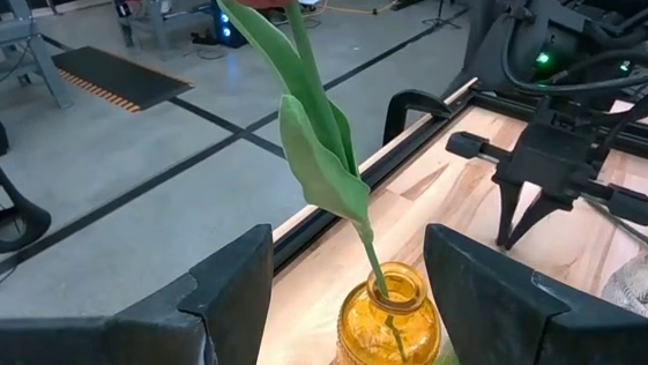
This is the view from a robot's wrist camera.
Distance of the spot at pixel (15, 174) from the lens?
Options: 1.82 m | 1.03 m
1.82 m

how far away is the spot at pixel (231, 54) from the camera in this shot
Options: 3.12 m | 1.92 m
3.12 m

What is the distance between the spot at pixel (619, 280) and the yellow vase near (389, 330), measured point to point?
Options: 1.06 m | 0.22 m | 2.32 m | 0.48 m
0.22 m

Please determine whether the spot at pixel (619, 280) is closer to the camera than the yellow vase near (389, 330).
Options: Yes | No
No

